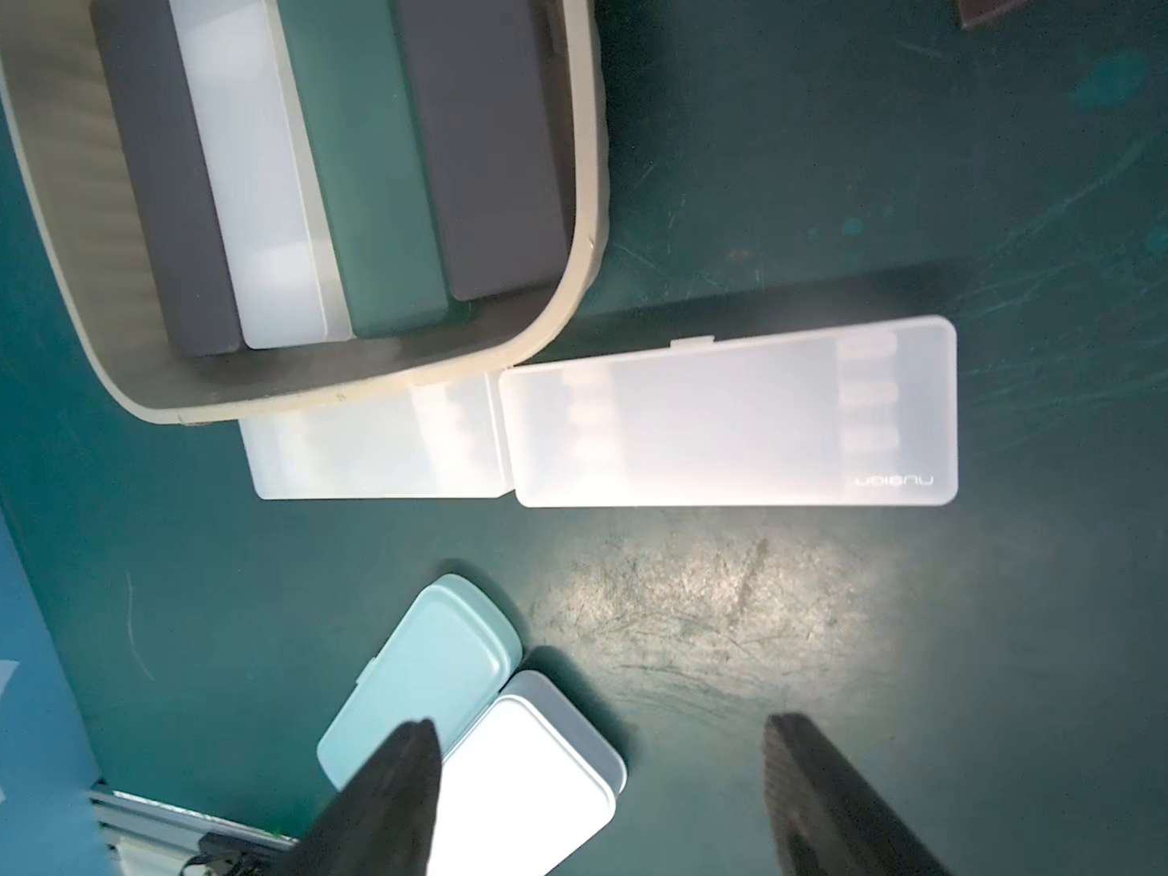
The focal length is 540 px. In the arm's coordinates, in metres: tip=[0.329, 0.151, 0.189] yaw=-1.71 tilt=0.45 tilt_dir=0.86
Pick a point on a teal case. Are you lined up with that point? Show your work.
Teal case: at (448, 660)
Where the gripper would land: (735, 507)
Error right in the image ≈ -0.166 m
Error up in the image ≈ -0.114 m
Image right, in the arm's axes = (cos(yaw), sin(yaw)) = (cos(-1.71), sin(-1.71)) = (-0.139, -0.990)
Image up, in the arm's axes = (-sin(yaw), cos(yaw)) = (0.990, -0.139)
Move = error right · image right + error up · image up = -0.166 · (-0.139, -0.990) + (-0.114) · (0.990, -0.139) = (-0.090, 0.180) m
Target = tip + move = (0.329, 0.151) + (-0.090, 0.180) = (0.239, 0.331) m
Distance to move = √((-0.090)² + 0.180²) = 0.201 m
Lined up (within 0.02 m)? 0.201 ≥ 0.02, so no
